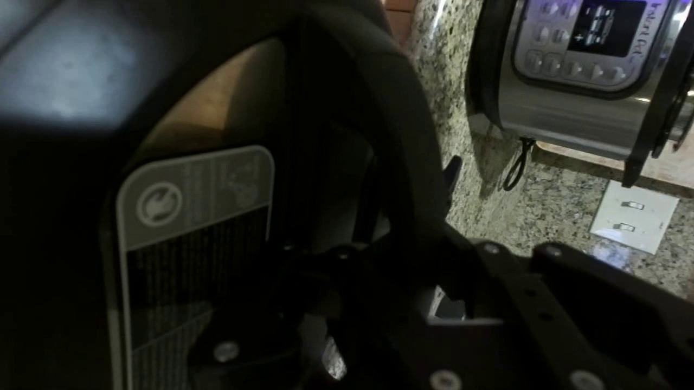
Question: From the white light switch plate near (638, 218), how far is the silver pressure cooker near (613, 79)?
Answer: 55.5 cm

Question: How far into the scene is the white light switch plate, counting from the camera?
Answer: 77.0 cm

